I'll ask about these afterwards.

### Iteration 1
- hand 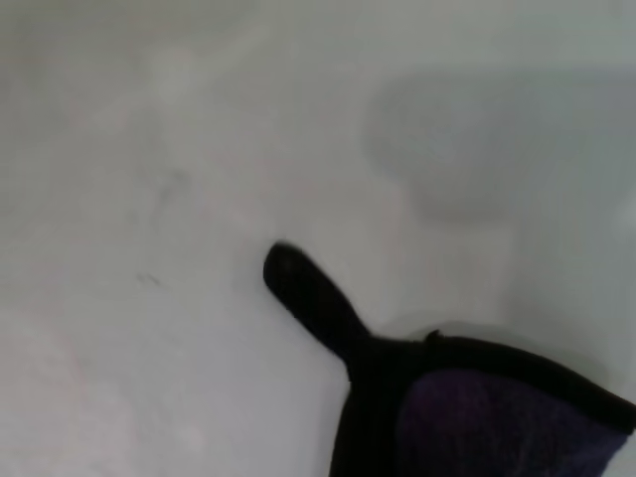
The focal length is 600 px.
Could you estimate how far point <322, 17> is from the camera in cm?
19.5

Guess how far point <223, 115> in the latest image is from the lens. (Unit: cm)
19.1

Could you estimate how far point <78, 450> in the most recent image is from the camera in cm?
18.9


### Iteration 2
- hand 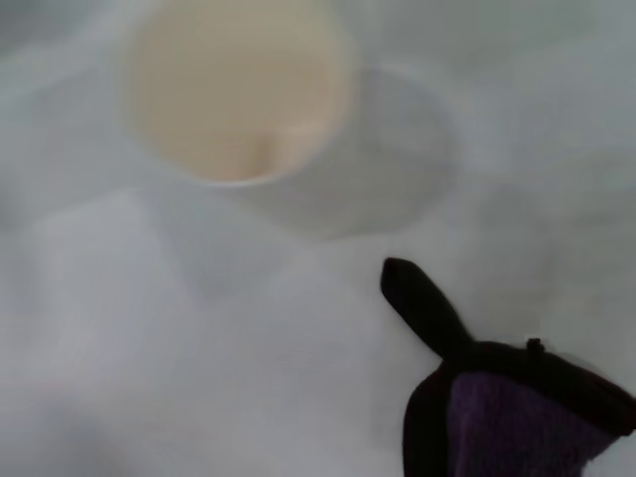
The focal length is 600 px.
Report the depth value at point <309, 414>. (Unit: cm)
20.7

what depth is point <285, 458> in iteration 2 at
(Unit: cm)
20.6

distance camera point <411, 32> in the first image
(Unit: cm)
20.0

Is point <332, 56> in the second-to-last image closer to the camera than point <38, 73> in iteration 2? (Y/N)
Y

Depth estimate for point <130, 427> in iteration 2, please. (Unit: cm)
21.6

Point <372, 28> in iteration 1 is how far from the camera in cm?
19.8

